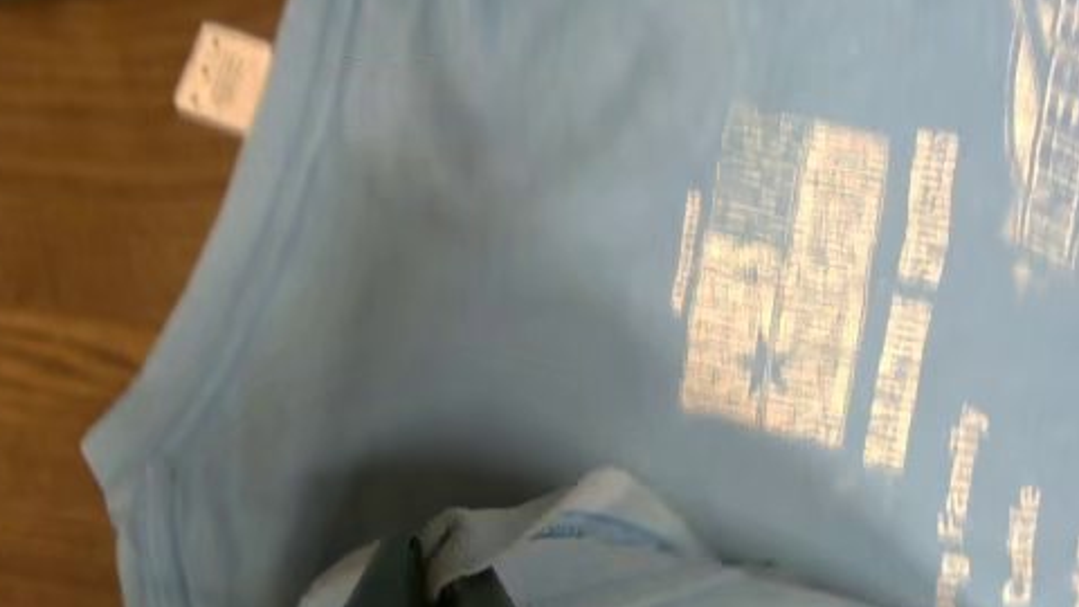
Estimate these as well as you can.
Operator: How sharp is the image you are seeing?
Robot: Somewhat blurry and soft
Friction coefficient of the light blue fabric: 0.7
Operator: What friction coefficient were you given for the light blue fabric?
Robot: 0.7
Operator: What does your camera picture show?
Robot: It shows light blue printed fabric lying on a wooden surface, with some of it bunched up near the bottom edge.
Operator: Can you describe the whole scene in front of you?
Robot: A piece of light blue fabric, which looks like a garment, is spread over a brown wooden surface. It has a worn, pale metallic-looking print on the right, and a small pale tag sticks out from its edge at the upper left. At the bottom, part of the fabric is bunched up around dark shapes that look like my gripper's tips.
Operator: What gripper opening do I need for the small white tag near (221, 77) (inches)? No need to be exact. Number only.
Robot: 1
